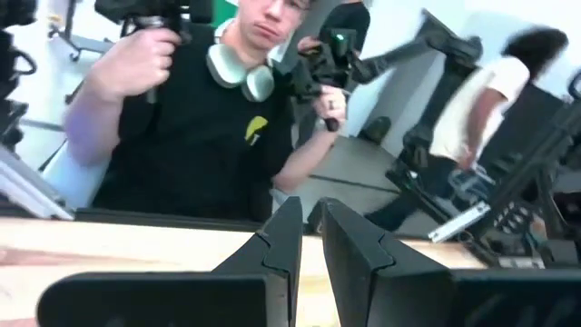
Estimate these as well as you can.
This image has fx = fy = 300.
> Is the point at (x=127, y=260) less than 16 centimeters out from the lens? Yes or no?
No.
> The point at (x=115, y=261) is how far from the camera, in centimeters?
26.8 centimeters.
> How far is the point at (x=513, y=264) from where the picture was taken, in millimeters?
334 millimeters.
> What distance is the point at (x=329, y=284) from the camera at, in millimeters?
366 millimeters.
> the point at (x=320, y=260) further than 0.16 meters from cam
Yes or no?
Yes.
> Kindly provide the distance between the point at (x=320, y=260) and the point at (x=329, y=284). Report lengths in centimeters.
4.1 centimeters.
